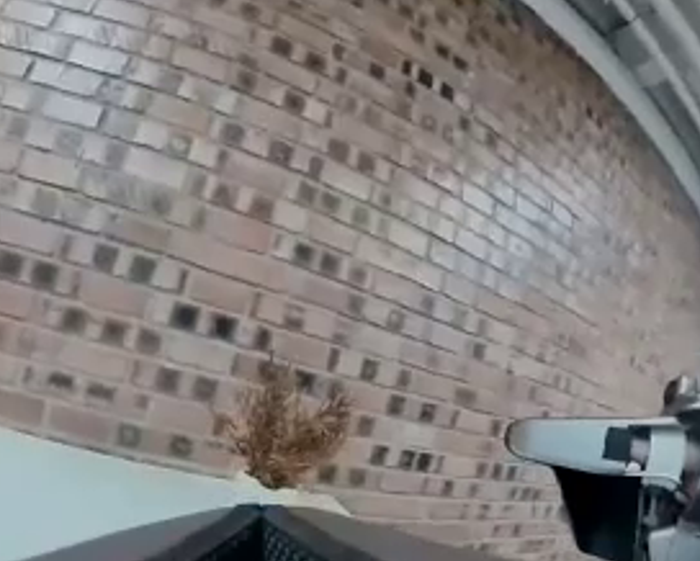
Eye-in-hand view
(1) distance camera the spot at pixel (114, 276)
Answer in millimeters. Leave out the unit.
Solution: 590
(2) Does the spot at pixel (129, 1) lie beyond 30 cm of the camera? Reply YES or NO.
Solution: YES
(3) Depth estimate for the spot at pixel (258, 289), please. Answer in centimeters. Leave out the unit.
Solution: 72.2
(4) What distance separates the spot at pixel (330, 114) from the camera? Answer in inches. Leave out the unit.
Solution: 32.5
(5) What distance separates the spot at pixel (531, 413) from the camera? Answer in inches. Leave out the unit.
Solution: 44.0
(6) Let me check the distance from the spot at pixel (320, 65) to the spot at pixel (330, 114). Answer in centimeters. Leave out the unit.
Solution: 11.9
